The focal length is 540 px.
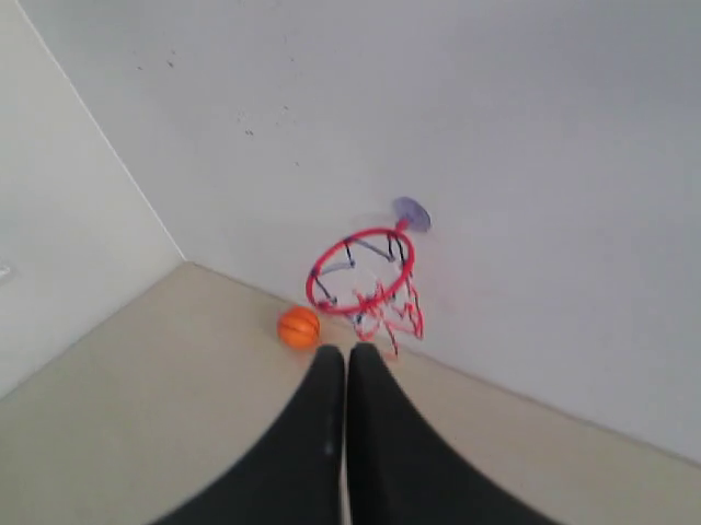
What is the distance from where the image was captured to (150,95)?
0.738 metres

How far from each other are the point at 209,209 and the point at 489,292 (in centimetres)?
51.9

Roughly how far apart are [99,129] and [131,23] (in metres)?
0.418

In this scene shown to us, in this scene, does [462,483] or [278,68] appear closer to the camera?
[462,483]

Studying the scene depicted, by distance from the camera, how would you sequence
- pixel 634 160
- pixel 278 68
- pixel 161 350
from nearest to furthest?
1. pixel 634 160
2. pixel 278 68
3. pixel 161 350

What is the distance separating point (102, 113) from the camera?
3.055ft

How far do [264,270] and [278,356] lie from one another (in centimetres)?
15.3

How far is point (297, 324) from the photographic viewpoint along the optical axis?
0.728 metres

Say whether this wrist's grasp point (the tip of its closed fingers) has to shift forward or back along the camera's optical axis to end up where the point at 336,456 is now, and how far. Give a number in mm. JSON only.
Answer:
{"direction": "back", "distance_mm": 45}

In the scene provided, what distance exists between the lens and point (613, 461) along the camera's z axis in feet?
1.575

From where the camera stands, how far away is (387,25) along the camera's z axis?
373 millimetres

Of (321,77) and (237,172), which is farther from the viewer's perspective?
(237,172)

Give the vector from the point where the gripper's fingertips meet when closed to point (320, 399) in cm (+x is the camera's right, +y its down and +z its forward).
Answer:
(-0.4, -0.5, -2.9)

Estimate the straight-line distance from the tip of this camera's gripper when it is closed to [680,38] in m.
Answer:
0.241

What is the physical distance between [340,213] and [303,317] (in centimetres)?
20.8

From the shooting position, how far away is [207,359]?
2.729 feet

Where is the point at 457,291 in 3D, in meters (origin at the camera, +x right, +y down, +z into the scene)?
(0.105, 0.049, 0.520)

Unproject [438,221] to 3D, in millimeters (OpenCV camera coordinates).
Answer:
(79, -17, 472)

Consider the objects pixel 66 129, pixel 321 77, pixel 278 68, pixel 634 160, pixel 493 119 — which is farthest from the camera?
pixel 66 129

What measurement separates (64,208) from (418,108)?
81.5 cm

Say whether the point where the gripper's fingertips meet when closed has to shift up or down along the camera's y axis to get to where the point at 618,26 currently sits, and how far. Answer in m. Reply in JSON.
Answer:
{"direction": "up", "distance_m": 0.138}

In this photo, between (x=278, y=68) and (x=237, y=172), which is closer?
(x=278, y=68)

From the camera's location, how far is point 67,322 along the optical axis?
103.2 cm

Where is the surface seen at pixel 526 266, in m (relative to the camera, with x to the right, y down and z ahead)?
(0.141, 0.020, 0.430)

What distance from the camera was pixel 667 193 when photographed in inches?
12.11

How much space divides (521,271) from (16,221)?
870mm

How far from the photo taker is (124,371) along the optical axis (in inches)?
35.11
